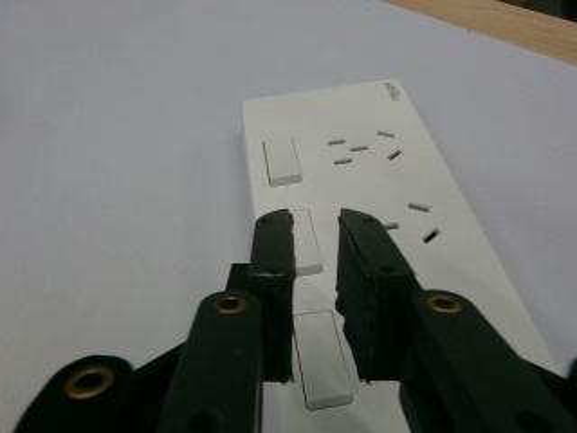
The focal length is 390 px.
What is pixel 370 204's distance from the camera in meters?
0.157

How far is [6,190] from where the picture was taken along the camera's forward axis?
0.682 feet

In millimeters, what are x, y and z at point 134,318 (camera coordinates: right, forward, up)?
(-64, 159, -42)

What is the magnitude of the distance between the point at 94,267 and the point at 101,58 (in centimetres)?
18.5

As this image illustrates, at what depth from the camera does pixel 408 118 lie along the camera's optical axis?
18.6cm

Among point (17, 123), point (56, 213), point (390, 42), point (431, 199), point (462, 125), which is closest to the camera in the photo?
point (431, 199)

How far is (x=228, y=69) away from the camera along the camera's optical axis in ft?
0.870

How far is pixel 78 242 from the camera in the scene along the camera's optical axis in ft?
0.604

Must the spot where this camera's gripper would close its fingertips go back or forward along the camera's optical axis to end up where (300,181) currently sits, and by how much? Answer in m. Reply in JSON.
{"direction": "forward", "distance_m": 0.054}

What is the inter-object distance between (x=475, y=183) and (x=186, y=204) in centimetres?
14.3

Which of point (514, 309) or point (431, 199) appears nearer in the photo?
point (514, 309)

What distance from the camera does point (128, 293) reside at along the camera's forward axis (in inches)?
6.55

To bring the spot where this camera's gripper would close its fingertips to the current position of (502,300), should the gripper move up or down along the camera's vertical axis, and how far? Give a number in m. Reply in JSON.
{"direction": "down", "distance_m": 0.019}

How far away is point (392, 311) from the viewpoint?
70 millimetres

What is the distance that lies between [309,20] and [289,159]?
0.178 meters

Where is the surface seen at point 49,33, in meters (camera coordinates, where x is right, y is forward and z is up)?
(-0.195, 0.313, 0.150)

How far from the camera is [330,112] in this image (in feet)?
0.633

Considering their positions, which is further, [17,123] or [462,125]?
[17,123]

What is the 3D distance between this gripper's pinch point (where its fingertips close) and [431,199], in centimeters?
6.8

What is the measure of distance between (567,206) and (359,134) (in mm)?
101

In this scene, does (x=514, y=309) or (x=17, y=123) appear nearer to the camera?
(x=514, y=309)

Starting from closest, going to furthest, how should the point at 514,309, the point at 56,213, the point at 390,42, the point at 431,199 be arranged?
the point at 514,309 < the point at 431,199 < the point at 56,213 < the point at 390,42

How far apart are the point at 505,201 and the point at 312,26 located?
193 millimetres

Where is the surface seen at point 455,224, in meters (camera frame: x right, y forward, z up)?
(0.063, 0.148, -0.003)

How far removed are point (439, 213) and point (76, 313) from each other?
0.503ft

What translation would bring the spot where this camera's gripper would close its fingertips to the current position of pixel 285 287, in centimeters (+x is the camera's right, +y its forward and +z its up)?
(-0.7, -3.1, -0.6)

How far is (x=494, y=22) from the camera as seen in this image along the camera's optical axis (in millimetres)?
318
